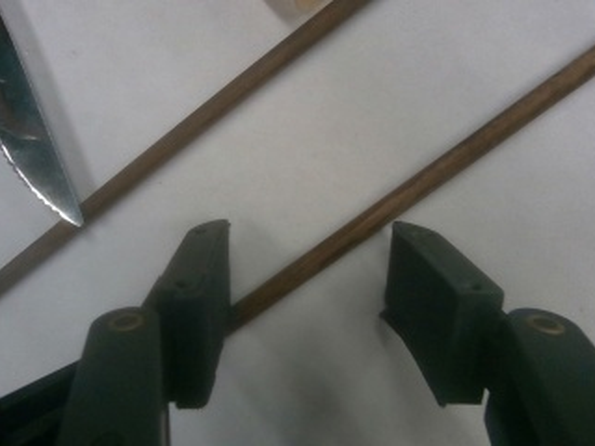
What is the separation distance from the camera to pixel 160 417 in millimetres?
49

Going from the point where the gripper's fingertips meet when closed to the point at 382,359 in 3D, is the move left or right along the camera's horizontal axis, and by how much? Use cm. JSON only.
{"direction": "right", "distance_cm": 2.1}

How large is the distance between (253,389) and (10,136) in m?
0.095

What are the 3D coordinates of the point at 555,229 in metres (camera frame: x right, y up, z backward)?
(0.070, -0.002, -0.115)

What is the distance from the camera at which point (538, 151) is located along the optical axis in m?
0.117

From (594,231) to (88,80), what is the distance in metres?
0.148

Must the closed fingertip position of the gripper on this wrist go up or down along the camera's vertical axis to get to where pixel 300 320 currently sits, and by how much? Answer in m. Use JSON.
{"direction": "down", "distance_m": 0.020}

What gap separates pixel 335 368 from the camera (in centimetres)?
10.8

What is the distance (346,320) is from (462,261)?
0.135ft

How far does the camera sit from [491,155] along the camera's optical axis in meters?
0.116

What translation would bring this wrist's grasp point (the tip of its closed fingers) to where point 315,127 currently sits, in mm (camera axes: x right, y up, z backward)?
(3, 34, -1)

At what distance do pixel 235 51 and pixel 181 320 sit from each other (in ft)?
0.267

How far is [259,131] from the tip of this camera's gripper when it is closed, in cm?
3.5

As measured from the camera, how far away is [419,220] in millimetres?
113

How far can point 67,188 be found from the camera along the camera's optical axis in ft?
0.349

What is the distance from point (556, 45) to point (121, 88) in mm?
125

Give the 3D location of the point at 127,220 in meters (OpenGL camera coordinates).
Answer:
(-0.047, 0.001, -0.109)

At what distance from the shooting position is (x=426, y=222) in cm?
11.3

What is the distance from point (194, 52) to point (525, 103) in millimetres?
95

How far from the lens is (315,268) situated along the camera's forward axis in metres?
0.110

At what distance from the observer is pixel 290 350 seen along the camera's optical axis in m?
0.108

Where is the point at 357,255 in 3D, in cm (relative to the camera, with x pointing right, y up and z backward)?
(1.6, -0.9, -11.1)
